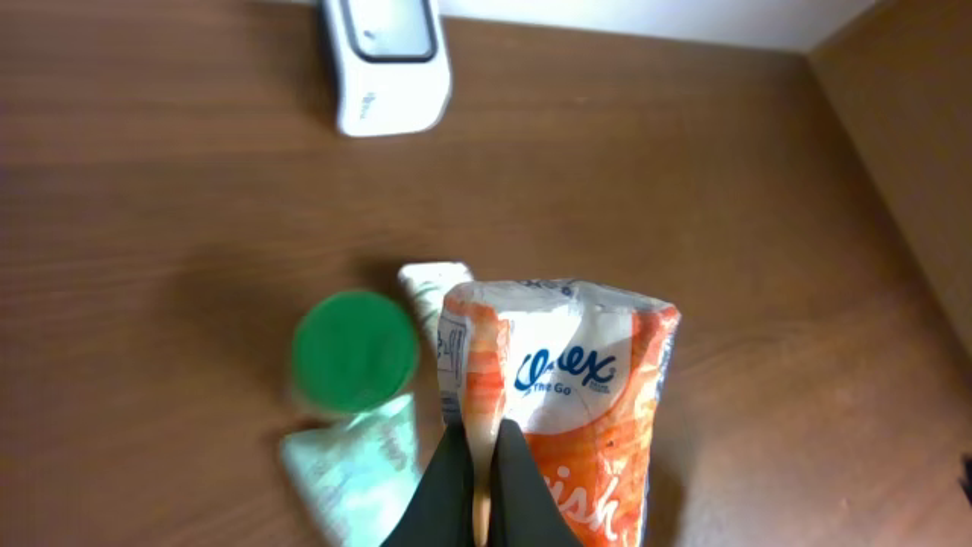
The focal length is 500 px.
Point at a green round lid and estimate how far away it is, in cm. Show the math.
Position in the image: (356, 344)
Edge pixels: (293, 351), (416, 351)
Size in pixels = 416 - 293 = 123 px
True size ≈ 6.6 cm
Distance = focal length × true size / size in pixels = 500 × 6.6 / 123 = 26.8 cm
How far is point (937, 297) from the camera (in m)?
0.758
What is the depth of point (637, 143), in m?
0.565
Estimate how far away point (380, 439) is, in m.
0.308
